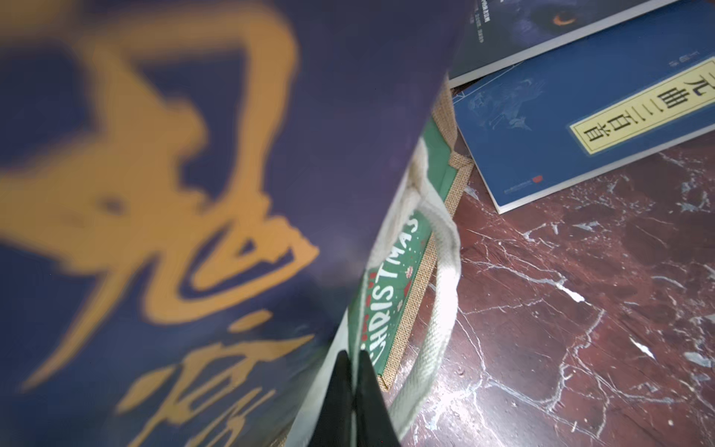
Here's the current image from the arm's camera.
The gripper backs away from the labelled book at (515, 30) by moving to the left.
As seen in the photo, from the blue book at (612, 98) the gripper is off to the left.
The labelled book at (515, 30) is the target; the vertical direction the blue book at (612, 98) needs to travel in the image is up.
